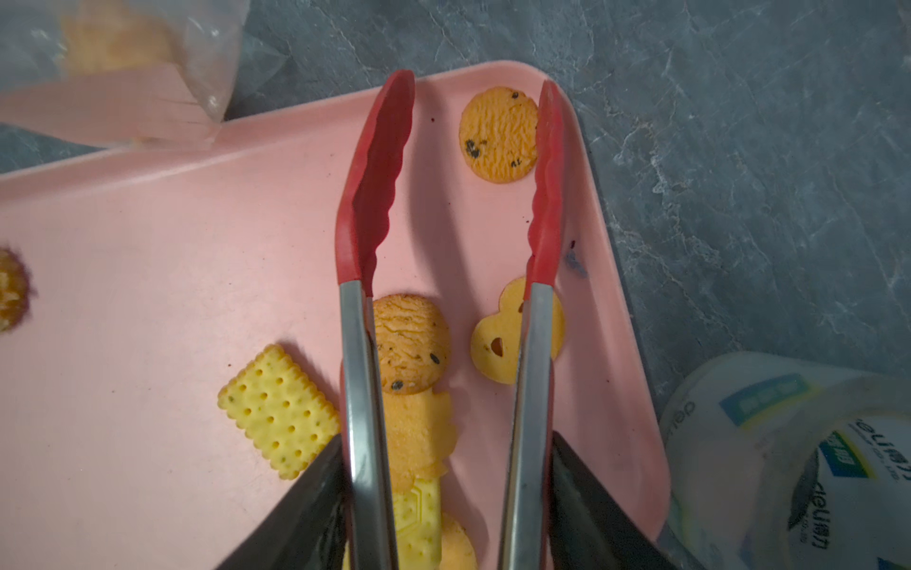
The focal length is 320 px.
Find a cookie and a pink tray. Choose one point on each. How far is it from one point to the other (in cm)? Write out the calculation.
Cookie: at (498, 125), depth ≈ 15.2 cm
Pink tray: at (175, 250), depth ≈ 14.5 cm
Difference in the image plane ≈ 15.8 cm
Depth difference = 15.2 - 14.5 = 0.7 cm
Distance = √(difference in the image plane² + depth difference²) = √(15.8² + 0.7²) = 15.8 cm
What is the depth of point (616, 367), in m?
0.15
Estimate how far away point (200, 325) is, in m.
0.14
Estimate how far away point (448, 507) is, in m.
0.15
